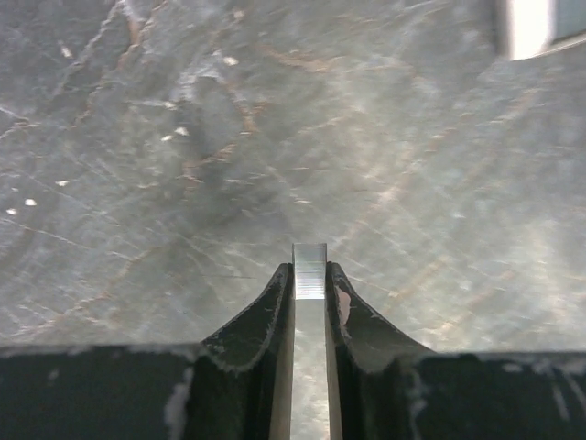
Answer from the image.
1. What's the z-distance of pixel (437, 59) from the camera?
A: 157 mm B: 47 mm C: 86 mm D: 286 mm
A: 157 mm
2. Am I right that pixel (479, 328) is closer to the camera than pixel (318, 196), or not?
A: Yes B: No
B: No
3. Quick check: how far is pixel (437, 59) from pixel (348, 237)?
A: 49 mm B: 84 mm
B: 84 mm
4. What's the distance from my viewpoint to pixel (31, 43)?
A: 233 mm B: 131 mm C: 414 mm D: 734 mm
B: 131 mm
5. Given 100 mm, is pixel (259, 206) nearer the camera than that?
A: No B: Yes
A: No
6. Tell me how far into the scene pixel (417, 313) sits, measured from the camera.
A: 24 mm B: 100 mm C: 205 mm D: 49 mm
C: 205 mm
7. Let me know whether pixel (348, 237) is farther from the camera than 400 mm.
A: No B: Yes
A: No
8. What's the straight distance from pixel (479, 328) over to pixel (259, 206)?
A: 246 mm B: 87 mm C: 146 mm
C: 146 mm
